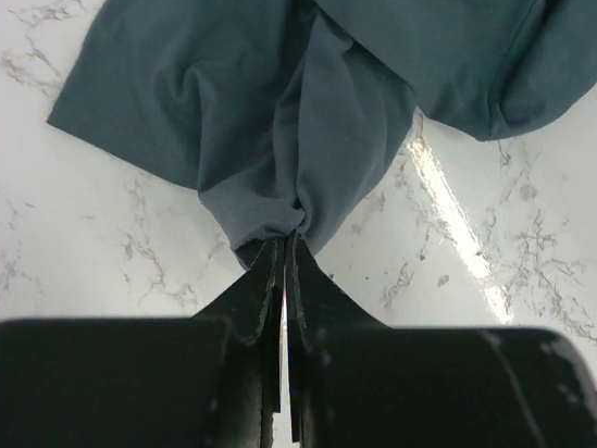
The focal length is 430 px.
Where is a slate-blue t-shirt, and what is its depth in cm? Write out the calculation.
Location: (295, 89)
Edge pixels: (60, 96), (582, 96)
Size in the image = 582 − 60 = 522 px
Real size ≈ 37.3 cm
Distance = focal length × real size ÷ size in the image = 430 × 37.3 ÷ 522 = 30.7 cm
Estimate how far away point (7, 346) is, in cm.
3.3
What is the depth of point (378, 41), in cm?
26.9
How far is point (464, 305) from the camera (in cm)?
32.9
